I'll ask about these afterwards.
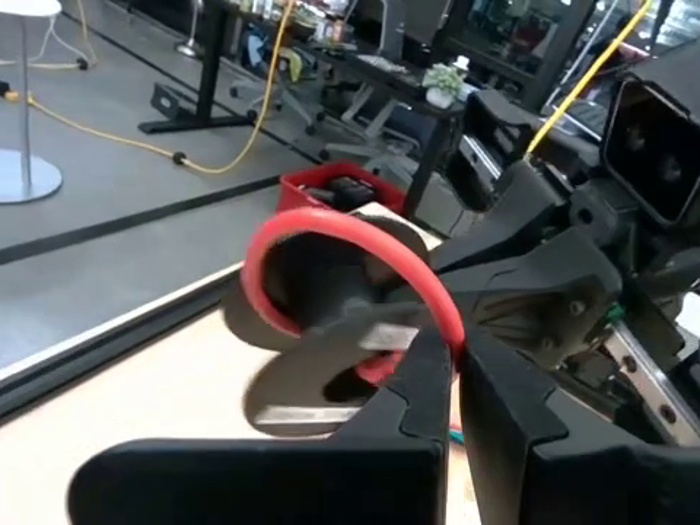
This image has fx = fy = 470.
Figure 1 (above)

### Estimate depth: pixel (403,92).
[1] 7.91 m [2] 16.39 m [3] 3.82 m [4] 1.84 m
[4] 1.84 m

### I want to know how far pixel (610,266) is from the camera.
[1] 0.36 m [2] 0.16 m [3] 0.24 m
[2] 0.16 m

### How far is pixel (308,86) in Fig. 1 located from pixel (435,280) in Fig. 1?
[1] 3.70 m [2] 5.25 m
[1] 3.70 m

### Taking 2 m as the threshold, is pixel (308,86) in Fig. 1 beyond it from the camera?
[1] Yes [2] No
[1] Yes

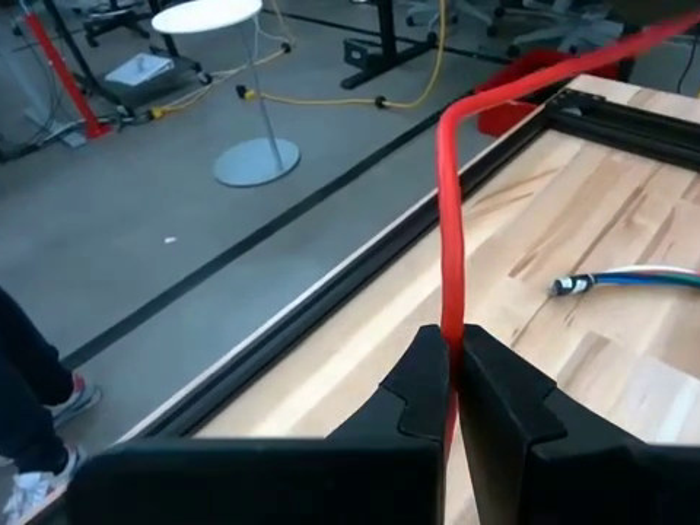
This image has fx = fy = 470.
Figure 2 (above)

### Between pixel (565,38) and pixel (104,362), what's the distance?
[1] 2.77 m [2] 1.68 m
[1] 2.77 m

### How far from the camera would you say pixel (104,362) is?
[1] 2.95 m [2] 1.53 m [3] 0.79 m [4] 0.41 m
[2] 1.53 m

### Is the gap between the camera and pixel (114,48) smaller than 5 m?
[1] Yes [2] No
[1] Yes

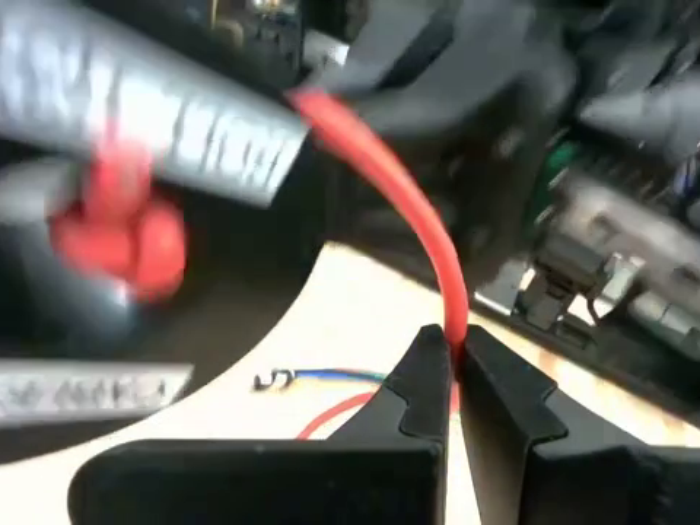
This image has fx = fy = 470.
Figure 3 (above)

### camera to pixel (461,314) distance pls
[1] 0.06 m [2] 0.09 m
[2] 0.09 m

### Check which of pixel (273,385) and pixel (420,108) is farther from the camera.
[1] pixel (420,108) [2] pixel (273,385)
[2] pixel (273,385)

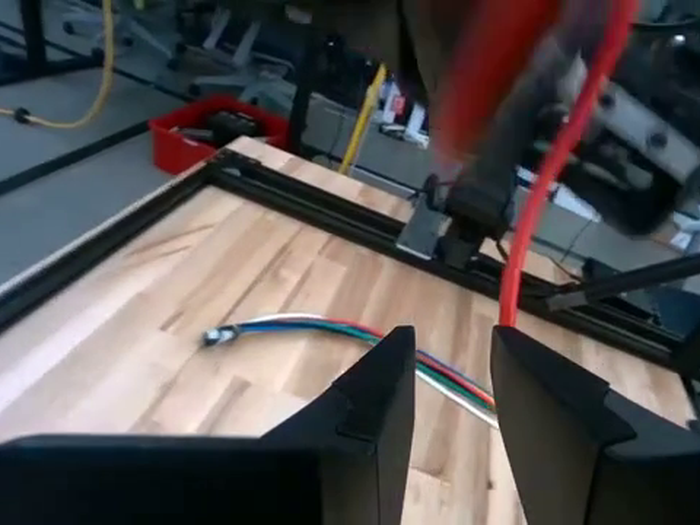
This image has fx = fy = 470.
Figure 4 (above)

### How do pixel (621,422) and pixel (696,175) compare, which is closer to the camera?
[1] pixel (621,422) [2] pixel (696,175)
[1] pixel (621,422)

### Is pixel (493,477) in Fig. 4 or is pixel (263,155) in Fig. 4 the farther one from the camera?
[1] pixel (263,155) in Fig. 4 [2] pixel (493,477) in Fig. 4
[1] pixel (263,155) in Fig. 4

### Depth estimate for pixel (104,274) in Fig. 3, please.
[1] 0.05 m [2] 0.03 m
[1] 0.05 m

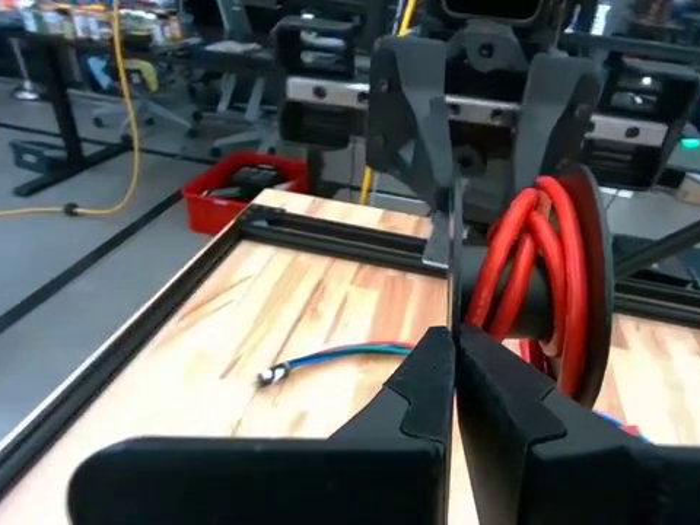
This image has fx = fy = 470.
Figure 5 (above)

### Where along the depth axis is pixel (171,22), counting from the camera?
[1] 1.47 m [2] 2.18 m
[2] 2.18 m

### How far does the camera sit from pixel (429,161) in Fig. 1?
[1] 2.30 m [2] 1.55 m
[1] 2.30 m

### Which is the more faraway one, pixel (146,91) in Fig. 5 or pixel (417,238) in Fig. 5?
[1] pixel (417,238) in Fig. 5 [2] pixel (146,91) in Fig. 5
[2] pixel (146,91) in Fig. 5

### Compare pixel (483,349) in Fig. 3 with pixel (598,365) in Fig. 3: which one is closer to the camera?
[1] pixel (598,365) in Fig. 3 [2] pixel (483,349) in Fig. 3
[2] pixel (483,349) in Fig. 3

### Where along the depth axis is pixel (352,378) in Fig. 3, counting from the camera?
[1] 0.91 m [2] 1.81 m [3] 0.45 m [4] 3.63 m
[3] 0.45 m

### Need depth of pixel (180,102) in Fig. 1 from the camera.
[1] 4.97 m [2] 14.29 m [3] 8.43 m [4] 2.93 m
[4] 2.93 m

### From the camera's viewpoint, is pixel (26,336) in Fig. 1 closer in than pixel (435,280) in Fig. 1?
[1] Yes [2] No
[2] No

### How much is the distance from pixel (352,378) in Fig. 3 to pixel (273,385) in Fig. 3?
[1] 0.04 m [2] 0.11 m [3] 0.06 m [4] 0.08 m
[4] 0.08 m

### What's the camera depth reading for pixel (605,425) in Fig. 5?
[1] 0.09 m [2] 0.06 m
[2] 0.06 m

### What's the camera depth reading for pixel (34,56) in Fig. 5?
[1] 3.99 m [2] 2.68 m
[1] 3.99 m

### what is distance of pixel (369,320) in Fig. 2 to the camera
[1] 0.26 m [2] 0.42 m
[2] 0.42 m

